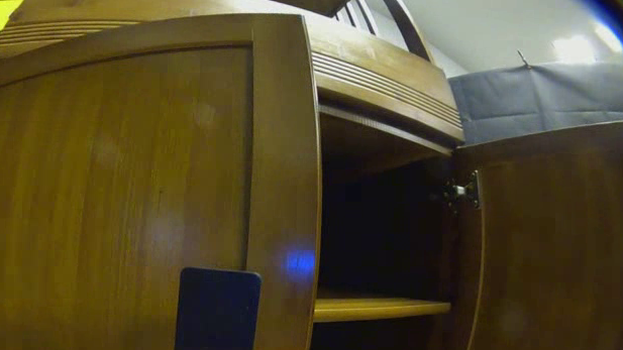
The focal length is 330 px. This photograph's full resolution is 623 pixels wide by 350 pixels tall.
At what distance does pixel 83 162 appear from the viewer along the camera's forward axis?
5.69 inches

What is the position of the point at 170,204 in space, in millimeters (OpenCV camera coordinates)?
(-68, 15, 145)

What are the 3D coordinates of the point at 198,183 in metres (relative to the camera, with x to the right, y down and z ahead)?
(-0.055, 0.004, 0.152)

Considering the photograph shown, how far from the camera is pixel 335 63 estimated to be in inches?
13.99

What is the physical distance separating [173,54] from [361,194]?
18.97 inches

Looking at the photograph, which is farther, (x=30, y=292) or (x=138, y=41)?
(x=138, y=41)

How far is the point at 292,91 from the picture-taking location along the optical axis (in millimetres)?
178

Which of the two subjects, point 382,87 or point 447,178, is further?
point 447,178

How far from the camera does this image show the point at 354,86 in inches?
13.93

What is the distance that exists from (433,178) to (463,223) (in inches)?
3.57

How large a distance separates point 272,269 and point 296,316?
0.027m

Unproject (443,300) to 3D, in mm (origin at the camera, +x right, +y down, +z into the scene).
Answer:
(190, 168, 381)

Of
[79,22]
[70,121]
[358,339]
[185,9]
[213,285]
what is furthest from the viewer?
[358,339]

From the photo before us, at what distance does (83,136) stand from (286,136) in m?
0.114

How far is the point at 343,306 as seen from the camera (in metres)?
0.342

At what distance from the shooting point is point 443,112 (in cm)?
43.1

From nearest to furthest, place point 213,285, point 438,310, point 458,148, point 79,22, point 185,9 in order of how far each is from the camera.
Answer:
1. point 213,285
2. point 79,22
3. point 185,9
4. point 438,310
5. point 458,148

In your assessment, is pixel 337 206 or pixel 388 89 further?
pixel 337 206

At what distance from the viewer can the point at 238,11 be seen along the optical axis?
12.78 inches

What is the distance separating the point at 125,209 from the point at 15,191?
0.081 m

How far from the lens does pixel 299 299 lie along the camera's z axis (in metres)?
0.138

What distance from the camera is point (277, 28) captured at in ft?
0.635
